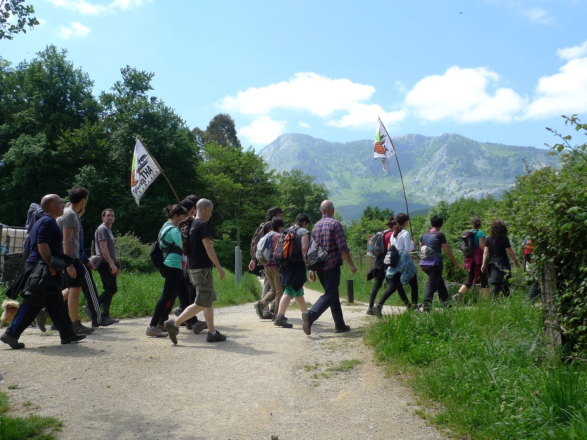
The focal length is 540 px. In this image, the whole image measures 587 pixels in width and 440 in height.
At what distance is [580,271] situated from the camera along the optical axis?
4.56 metres

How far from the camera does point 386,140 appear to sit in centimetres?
1852

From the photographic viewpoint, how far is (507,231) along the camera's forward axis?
30.4 feet

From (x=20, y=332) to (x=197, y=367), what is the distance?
2.33 metres

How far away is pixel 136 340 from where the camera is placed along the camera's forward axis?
24.6 ft

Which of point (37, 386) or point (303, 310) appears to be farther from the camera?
point (303, 310)

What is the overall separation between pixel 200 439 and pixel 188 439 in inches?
3.7

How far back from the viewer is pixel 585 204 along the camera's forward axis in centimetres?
452

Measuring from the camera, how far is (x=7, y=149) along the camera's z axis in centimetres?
4151

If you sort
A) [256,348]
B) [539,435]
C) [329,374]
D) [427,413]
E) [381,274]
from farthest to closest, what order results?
[381,274] > [256,348] > [329,374] > [427,413] > [539,435]

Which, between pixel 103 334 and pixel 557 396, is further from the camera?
pixel 103 334

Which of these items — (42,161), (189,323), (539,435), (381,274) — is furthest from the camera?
(42,161)

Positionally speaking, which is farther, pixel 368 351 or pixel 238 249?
pixel 238 249

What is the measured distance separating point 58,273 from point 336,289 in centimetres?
386

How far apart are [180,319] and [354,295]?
895 centimetres

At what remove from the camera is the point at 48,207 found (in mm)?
6733

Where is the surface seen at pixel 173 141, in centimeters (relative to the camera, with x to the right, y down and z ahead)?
(-923, -600, 4105)

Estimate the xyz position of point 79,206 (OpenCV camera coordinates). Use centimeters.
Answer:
(-299, -19, 738)

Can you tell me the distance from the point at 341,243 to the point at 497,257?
3317mm

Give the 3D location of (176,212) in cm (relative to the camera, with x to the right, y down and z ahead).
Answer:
(-173, -11, 790)

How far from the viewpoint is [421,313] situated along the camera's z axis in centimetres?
714

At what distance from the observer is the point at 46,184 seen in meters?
38.3

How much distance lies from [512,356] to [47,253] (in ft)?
17.4
